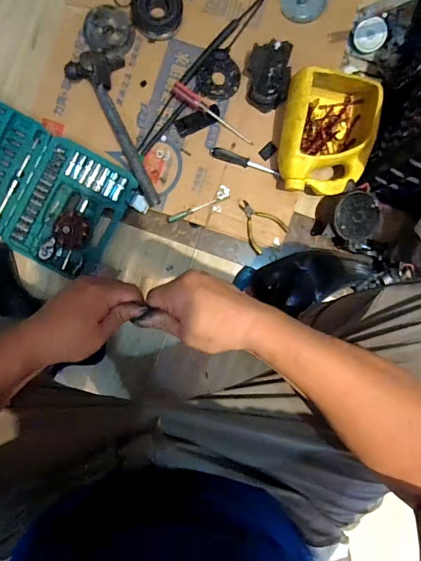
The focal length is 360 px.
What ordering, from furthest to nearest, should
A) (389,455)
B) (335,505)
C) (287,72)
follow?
(287,72) → (335,505) → (389,455)

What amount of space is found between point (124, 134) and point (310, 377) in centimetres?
63.7

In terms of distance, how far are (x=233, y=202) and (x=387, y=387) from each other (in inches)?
21.80

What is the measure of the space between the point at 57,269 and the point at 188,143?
0.387 metres

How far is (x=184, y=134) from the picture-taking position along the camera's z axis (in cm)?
77.6

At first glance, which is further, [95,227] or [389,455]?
[95,227]

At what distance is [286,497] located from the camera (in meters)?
0.395

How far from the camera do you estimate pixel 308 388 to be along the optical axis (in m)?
0.315

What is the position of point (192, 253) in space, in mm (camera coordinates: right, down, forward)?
(-39, -59, 787)

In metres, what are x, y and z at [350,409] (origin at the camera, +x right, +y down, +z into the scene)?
(0.119, 0.109, 0.304)

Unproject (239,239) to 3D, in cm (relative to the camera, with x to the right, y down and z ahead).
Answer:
(6.4, -9.1, 78.7)

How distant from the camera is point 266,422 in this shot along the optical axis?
0.403m

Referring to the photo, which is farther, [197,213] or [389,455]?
[197,213]

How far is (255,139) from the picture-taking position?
0.782m

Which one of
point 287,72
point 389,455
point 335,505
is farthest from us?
point 287,72

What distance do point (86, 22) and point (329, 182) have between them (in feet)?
2.035

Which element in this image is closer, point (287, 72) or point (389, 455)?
point (389, 455)

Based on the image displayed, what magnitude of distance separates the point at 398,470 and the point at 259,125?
27.53 inches

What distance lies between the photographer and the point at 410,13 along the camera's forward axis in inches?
32.13

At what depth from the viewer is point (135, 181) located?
2.470 ft

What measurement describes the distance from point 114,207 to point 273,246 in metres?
0.353

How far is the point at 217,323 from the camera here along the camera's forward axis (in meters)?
0.330

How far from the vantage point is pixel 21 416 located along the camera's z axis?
383 millimetres
